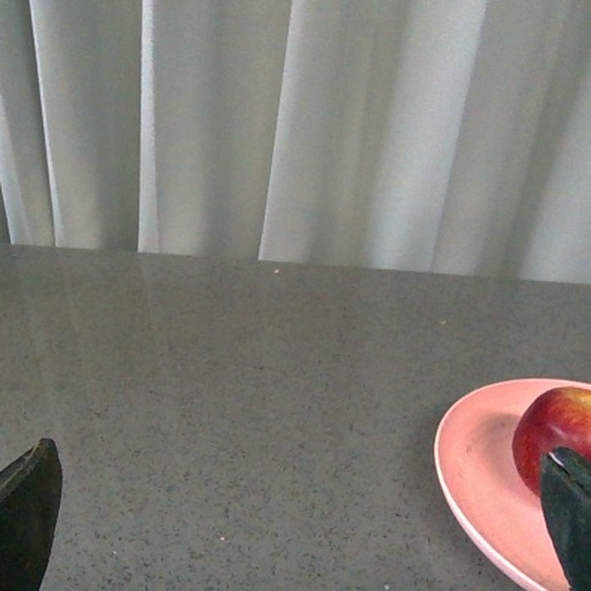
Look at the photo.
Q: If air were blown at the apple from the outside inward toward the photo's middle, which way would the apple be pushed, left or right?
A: left
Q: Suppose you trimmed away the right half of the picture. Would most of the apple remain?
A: no
